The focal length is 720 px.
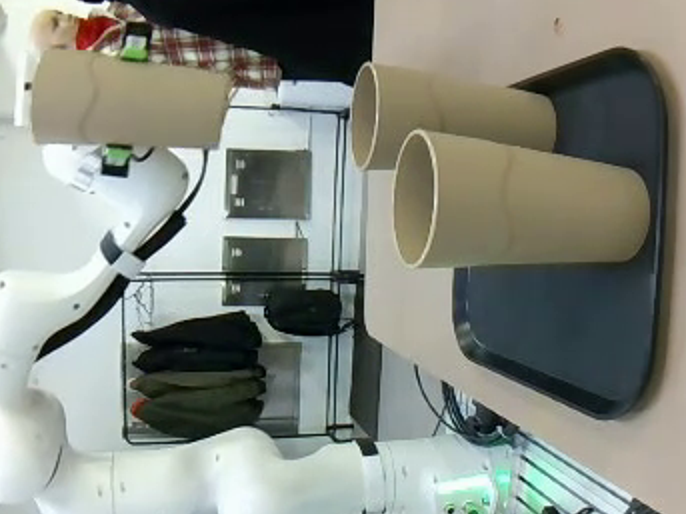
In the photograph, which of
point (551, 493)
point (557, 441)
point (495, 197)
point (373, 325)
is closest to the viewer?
point (495, 197)

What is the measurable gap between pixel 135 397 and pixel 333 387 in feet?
3.98

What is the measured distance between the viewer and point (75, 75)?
549mm

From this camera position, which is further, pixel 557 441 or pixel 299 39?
pixel 299 39

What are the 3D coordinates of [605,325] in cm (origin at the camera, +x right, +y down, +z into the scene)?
(19.2, 4.7, 50.6)

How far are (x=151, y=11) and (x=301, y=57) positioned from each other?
0.43 metres

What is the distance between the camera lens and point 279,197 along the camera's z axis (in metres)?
4.30

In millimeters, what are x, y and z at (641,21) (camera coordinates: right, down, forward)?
(207, -172, 465)

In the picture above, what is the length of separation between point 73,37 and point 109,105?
1933 millimetres

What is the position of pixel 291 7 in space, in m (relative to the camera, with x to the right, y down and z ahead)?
(-0.139, -0.667, 1.849)

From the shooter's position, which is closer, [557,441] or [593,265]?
[593,265]

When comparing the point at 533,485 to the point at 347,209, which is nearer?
the point at 533,485

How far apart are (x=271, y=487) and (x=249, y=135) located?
353.3 cm

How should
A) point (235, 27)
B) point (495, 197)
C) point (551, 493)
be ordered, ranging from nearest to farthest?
point (495, 197) → point (551, 493) → point (235, 27)

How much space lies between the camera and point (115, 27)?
2260mm

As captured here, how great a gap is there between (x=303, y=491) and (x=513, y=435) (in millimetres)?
292

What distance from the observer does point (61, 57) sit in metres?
0.55

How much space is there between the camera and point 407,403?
3.52 m

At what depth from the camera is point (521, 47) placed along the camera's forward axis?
2.136 feet

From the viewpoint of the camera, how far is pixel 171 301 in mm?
4180

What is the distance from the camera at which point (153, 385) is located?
390.1cm

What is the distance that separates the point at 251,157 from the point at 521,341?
12.326ft

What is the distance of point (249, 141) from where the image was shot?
426.1cm
